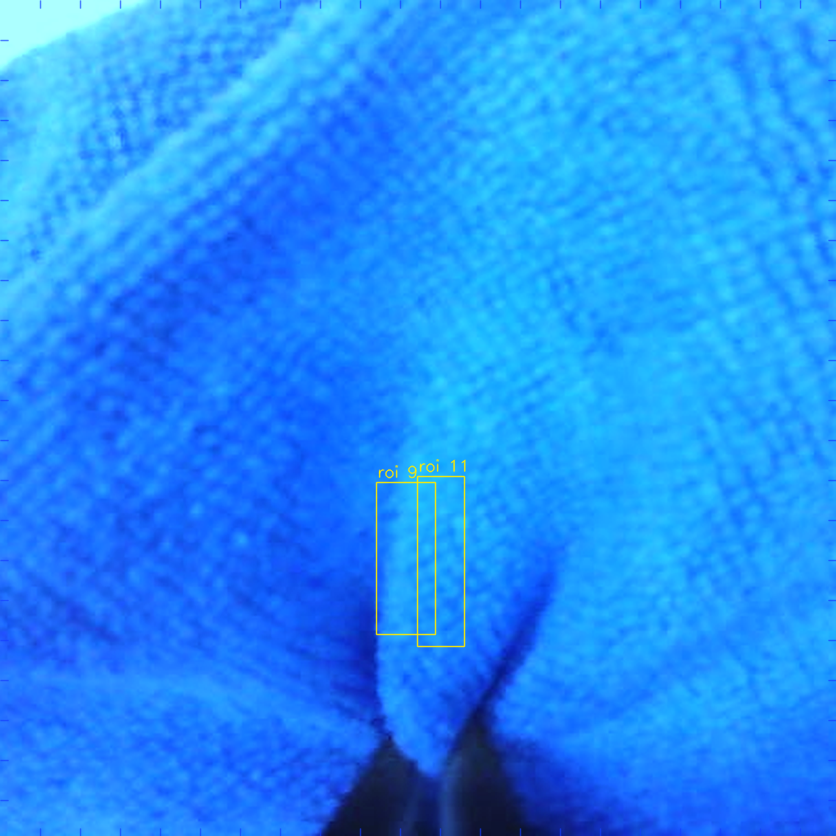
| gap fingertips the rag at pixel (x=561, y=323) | 2 in |
